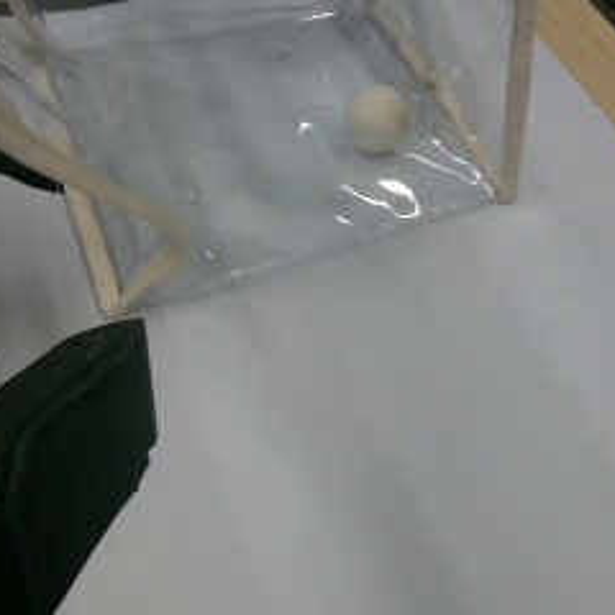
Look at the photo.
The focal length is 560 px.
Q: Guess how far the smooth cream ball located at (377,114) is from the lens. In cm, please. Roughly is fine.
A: 37 cm.
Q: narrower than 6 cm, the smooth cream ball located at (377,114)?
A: Yes.
